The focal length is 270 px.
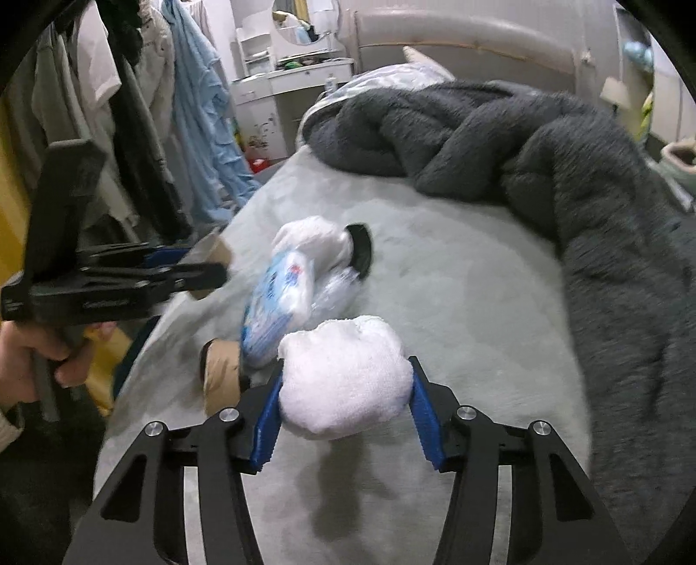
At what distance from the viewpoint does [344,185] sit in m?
0.353

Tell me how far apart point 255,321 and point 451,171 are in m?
0.264

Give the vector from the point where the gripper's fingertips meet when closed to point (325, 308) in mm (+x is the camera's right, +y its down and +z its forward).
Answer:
(-16, -26, 53)

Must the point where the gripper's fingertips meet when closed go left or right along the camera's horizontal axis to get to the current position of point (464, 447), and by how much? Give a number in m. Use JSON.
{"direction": "right", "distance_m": 0.033}

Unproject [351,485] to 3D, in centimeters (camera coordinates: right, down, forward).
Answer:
(0.2, 10.4, 11.8)

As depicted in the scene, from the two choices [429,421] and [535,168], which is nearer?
[429,421]

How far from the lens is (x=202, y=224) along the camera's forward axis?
3.718ft

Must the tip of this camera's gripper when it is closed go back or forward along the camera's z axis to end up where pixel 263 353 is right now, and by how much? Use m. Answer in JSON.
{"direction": "forward", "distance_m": 0.026}

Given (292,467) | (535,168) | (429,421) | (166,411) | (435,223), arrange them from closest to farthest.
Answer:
(429,421), (292,467), (166,411), (535,168), (435,223)

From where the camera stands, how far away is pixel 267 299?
0.158 meters

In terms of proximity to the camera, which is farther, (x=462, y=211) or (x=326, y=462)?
(x=462, y=211)

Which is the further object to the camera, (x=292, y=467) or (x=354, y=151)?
(x=354, y=151)

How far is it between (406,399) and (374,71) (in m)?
1.223

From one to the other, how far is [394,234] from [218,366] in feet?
0.657

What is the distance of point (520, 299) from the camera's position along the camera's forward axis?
0.187 meters

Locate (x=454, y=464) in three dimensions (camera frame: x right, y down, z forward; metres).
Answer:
(0.031, 0.049, 0.061)

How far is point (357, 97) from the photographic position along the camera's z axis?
29.3 centimetres

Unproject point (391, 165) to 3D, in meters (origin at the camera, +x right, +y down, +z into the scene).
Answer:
(0.063, -0.183, 0.349)

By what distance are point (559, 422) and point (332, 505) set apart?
14.8 centimetres

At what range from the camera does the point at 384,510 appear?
105 millimetres

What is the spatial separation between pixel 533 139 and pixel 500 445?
25.4cm

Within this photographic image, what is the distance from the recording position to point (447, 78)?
84.5 cm

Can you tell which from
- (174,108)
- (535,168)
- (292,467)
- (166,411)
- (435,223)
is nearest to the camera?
(292,467)

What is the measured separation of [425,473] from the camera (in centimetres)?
11.7

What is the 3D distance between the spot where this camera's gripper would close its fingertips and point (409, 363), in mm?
32

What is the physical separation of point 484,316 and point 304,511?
7.00 inches

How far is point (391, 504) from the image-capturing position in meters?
0.107
